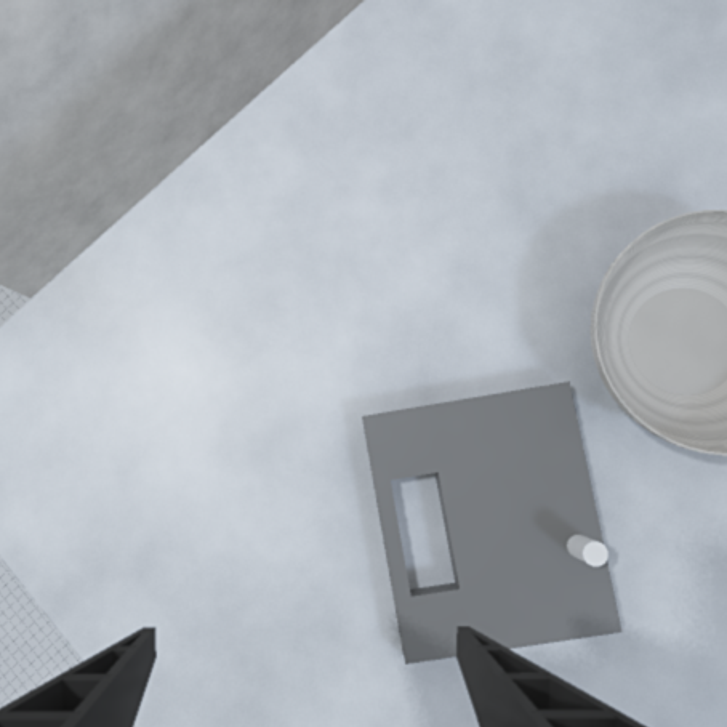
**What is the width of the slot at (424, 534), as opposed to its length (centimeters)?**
2.4 cm

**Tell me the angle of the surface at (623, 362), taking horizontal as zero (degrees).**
29 deg

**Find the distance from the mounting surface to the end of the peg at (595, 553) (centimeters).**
2.0 cm

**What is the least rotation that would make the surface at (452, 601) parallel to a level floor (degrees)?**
0 deg

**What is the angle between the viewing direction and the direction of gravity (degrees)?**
7 deg

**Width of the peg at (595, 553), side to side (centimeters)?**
1.1 cm

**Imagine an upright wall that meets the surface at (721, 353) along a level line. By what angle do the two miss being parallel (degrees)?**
90 deg

